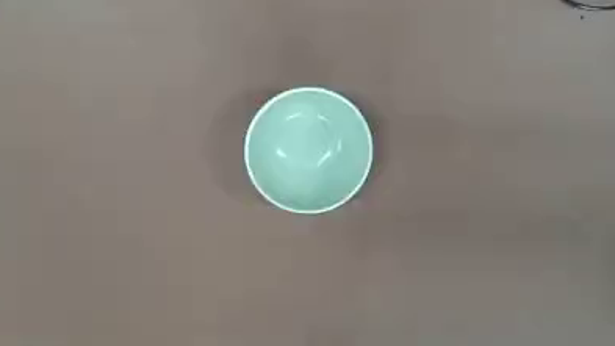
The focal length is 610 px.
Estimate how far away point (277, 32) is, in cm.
60.4
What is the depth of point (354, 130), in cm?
58.7
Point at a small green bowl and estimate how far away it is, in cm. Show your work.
Location: (309, 151)
Edge pixels: (244, 150), (373, 150)
Span in pixels = 373 - 244 = 129 px
True span ≈ 12.3 cm
Distance from the camera = focal length * true span / span in pixels = 610 * 12.3 / 129 = 58.2 cm
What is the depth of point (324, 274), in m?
0.652
